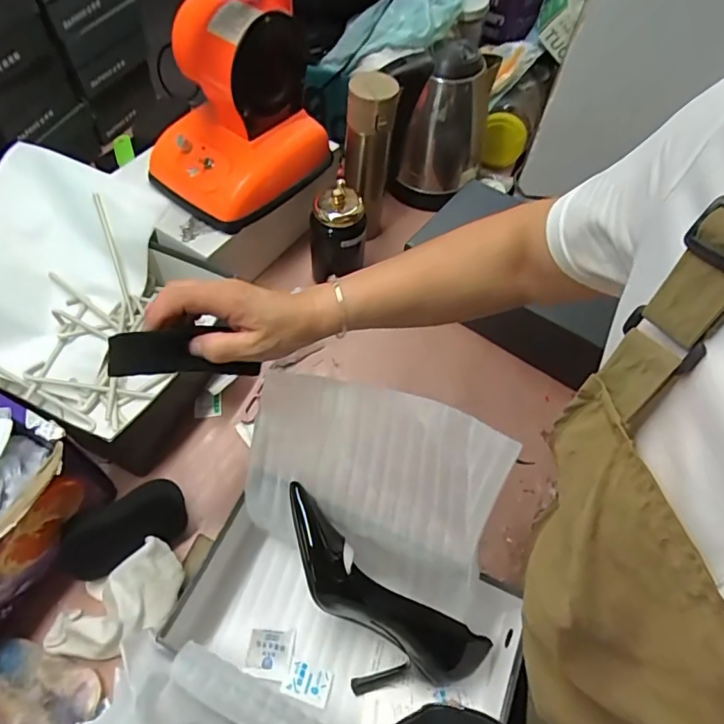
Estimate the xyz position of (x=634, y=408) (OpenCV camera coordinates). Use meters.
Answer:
(0.136, 0.023, 0.260)

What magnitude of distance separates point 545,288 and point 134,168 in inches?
23.70

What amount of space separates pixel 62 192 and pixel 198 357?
1.483 feet

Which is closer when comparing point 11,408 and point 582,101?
point 11,408

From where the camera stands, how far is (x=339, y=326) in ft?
1.451

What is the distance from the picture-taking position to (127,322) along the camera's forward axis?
0.665 meters

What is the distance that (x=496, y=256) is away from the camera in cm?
43.1

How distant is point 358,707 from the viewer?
47.6 centimetres

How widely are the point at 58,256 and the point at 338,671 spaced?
2.012 ft

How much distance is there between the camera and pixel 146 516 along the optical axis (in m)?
0.519

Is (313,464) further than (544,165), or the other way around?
(544,165)

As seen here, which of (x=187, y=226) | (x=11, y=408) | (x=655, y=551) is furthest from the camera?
(x=187, y=226)

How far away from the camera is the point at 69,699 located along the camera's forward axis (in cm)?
45.9

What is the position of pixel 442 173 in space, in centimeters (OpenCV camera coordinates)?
(13.0, -30.9, 84.2)

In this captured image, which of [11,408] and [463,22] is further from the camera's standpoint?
[463,22]

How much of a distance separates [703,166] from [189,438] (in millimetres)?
570

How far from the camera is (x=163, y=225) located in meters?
0.669

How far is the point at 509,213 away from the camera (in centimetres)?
43.2

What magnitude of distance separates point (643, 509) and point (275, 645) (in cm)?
39.9

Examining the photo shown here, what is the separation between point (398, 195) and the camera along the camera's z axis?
0.860m

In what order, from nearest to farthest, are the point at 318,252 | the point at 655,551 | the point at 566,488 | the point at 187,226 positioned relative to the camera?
the point at 655,551 → the point at 566,488 → the point at 187,226 → the point at 318,252

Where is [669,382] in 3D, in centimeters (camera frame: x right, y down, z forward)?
(14.7, 1.0, 24.8)

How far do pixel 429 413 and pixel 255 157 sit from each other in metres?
0.430
